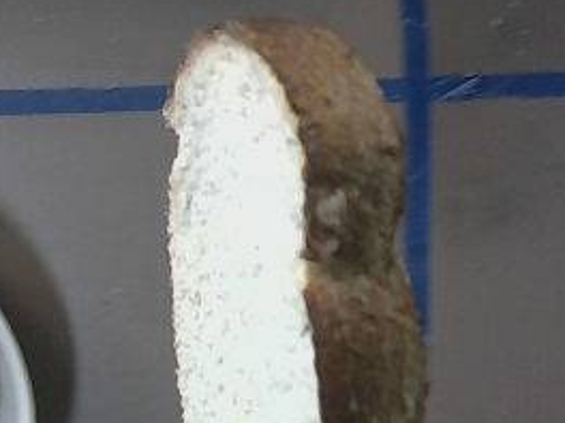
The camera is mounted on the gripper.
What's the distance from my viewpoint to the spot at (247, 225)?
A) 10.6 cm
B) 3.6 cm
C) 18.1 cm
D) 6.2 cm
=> C
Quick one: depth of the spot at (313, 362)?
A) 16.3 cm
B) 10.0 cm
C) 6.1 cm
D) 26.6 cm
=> A
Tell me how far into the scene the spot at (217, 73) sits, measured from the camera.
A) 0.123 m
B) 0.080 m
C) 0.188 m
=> C
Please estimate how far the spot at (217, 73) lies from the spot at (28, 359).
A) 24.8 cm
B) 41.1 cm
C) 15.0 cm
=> A
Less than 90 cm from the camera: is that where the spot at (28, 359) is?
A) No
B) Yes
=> B
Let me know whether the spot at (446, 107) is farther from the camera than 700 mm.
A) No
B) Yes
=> A
